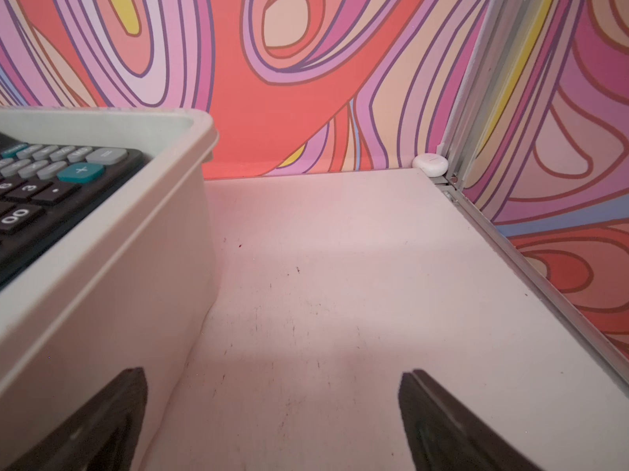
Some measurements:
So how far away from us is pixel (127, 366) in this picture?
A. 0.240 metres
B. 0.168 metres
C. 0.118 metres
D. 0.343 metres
C

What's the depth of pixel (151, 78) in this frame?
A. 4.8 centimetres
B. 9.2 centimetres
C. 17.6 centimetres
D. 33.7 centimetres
D

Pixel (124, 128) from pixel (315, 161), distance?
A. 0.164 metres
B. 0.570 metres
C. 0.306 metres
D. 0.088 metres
C

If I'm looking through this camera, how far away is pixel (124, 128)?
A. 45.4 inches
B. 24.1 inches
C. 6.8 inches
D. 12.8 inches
C

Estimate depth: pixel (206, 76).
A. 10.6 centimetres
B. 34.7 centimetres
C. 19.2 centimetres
B

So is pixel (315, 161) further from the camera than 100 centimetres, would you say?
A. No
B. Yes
A

